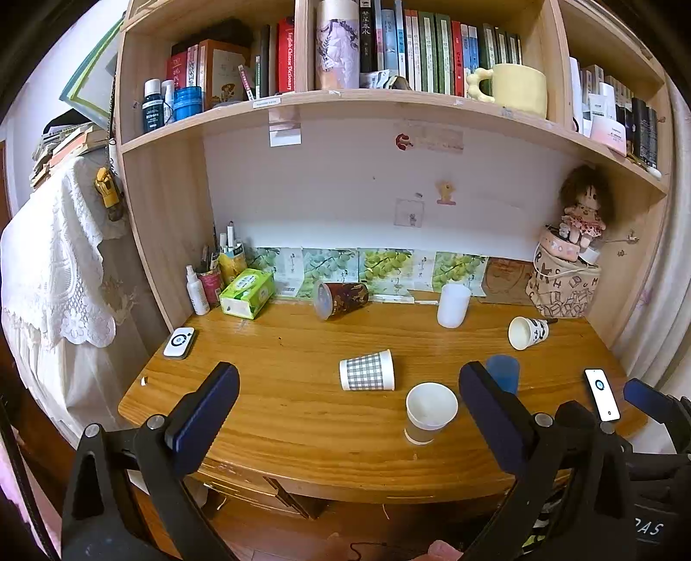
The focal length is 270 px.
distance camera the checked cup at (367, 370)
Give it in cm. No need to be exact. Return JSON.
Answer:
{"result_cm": 41}
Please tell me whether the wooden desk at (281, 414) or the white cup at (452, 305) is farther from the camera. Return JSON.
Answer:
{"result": "white cup"}
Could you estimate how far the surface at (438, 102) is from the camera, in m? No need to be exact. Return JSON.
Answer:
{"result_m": 0.26}
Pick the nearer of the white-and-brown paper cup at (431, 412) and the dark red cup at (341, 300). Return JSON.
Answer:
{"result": "white-and-brown paper cup"}
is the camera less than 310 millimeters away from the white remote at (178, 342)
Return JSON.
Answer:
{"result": false}
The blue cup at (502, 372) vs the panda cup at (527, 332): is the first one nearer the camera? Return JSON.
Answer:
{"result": true}
